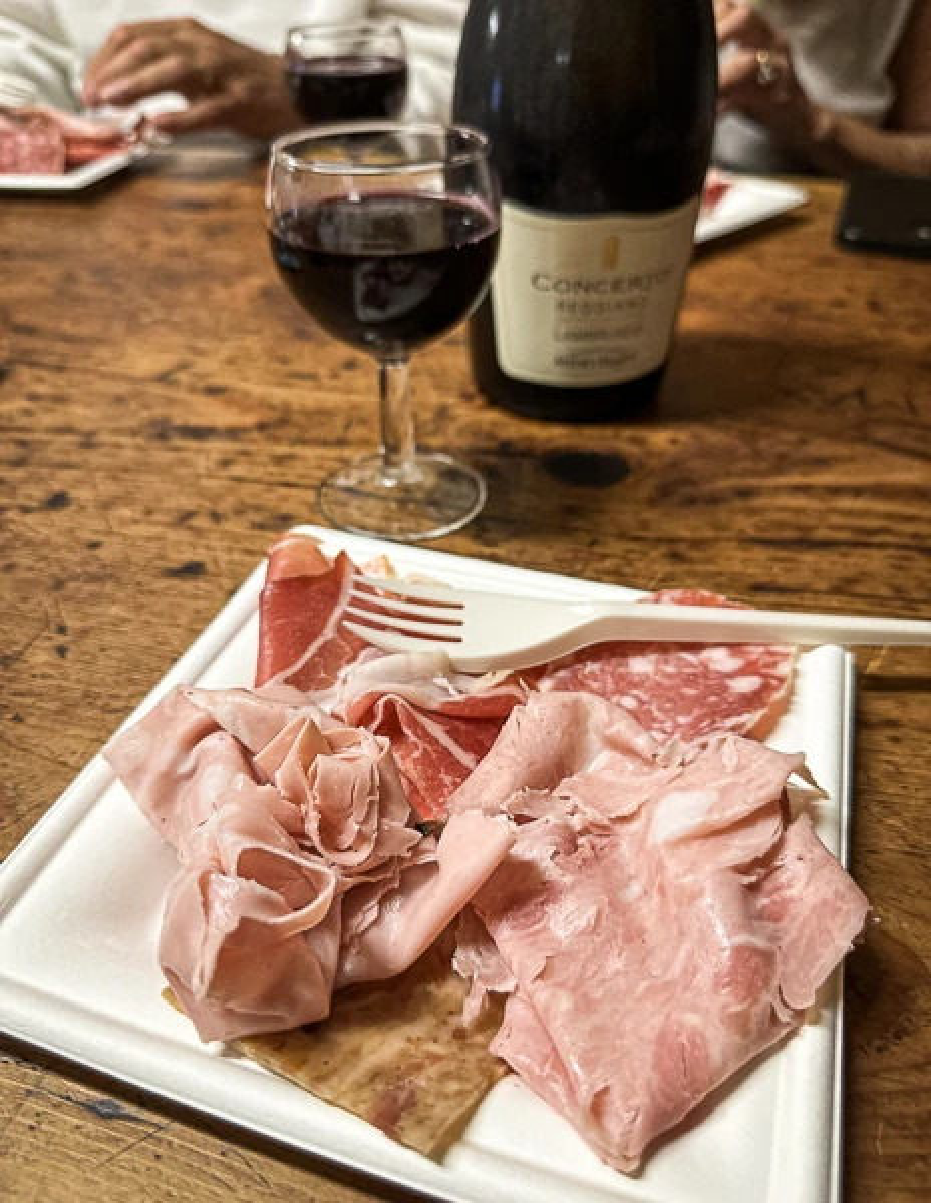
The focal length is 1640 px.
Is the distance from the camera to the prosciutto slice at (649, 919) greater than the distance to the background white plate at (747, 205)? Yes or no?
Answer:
no
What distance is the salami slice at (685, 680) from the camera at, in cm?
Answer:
44.7 cm
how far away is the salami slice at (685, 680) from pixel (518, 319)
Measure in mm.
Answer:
180 mm
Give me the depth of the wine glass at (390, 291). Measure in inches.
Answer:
19.8 in
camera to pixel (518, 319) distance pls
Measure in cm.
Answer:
57.4 cm
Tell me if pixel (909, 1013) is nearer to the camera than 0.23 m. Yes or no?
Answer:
no
